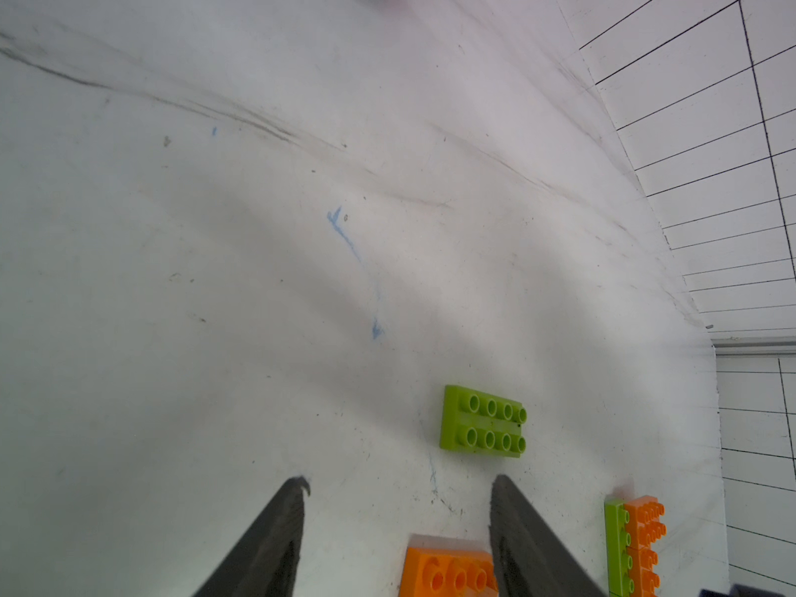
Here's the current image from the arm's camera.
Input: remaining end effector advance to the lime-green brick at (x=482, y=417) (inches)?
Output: 3.1
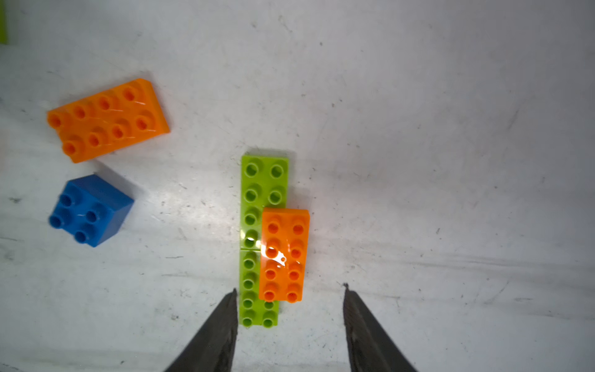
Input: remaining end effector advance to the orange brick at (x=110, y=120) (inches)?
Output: 2.6
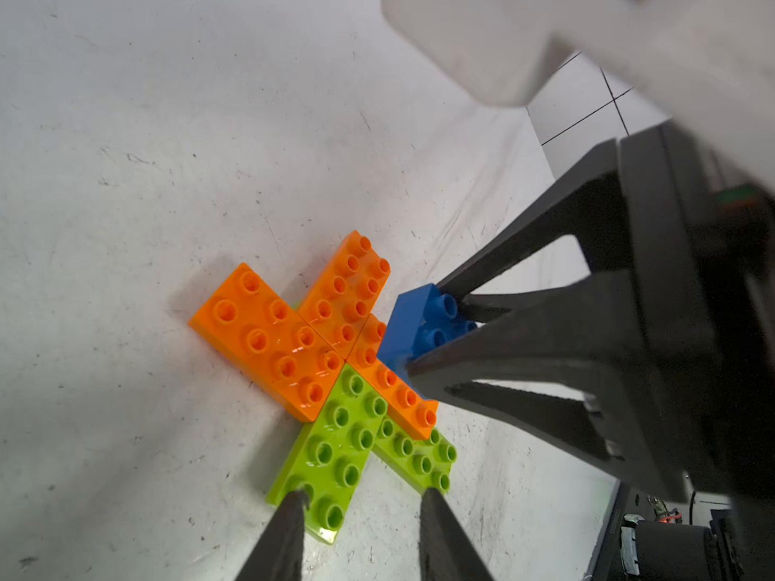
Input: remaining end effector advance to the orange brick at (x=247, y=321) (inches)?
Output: 2.4
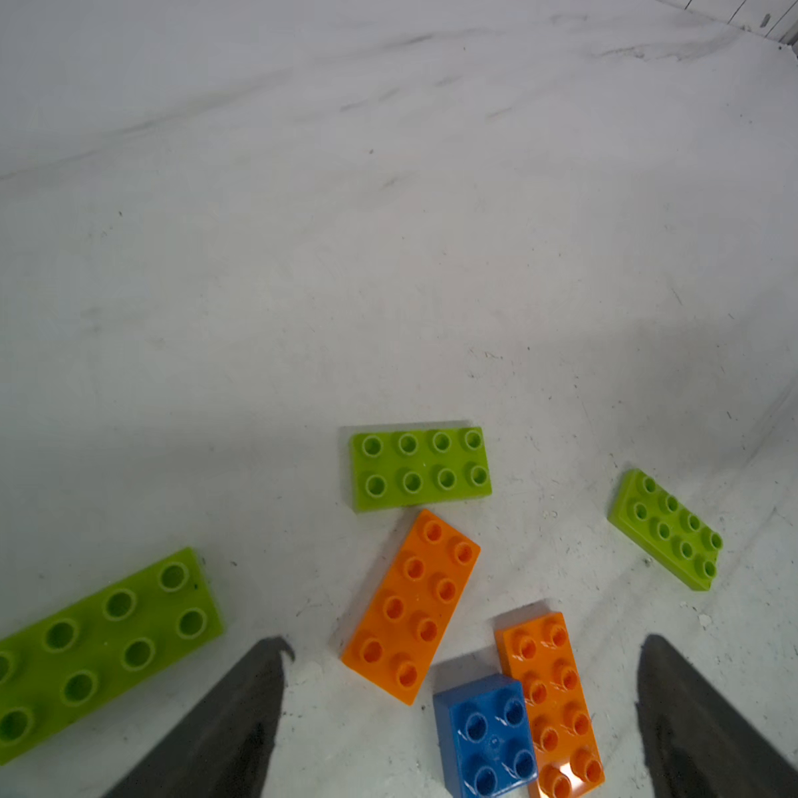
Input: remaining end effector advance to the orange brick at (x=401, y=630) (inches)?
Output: 2.2
